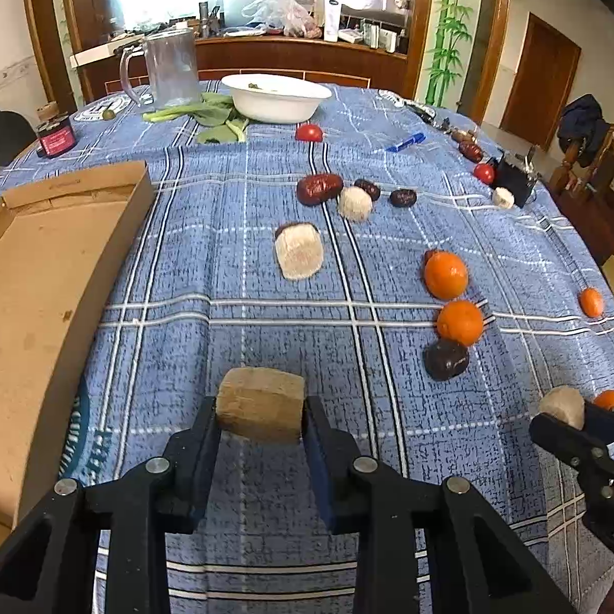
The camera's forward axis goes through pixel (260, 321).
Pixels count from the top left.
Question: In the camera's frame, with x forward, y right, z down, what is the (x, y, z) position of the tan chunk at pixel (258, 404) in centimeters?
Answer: 10.3, -0.1, 2.7

